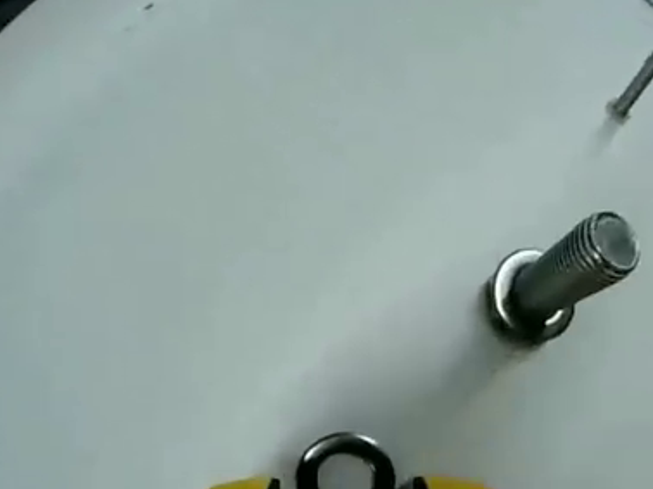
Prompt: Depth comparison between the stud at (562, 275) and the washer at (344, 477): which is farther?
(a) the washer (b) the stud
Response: a

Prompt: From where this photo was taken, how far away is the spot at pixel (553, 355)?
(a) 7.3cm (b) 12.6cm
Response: b

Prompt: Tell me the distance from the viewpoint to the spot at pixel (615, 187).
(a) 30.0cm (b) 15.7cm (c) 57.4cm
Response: b

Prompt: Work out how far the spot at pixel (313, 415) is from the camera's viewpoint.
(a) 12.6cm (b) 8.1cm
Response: a

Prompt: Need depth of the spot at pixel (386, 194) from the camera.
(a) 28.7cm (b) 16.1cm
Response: b

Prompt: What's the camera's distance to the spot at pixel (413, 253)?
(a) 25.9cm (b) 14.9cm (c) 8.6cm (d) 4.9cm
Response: b

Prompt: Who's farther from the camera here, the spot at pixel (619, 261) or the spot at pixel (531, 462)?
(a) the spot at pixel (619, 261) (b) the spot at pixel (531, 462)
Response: b

